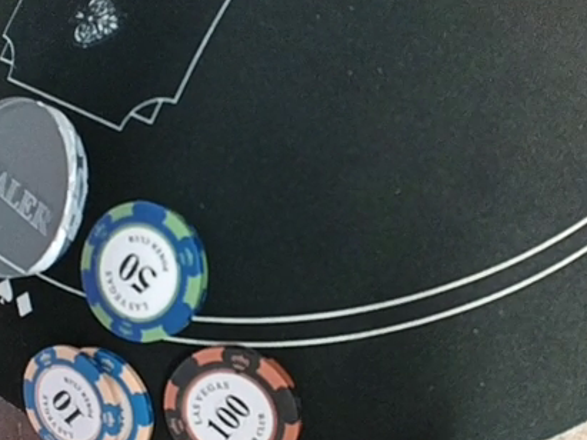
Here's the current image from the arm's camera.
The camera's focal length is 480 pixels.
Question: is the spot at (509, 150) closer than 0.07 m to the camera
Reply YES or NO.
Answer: NO

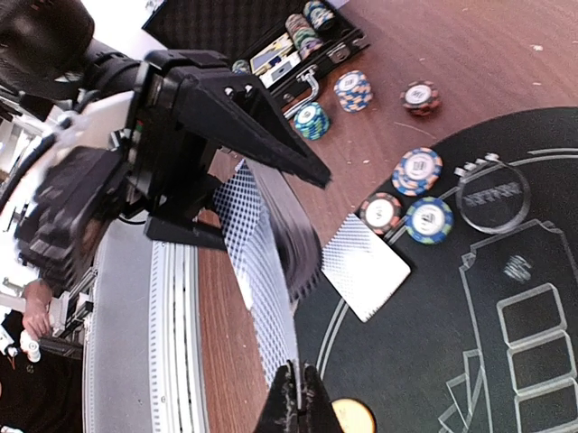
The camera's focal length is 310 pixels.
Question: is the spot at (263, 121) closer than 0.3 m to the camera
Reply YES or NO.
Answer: YES

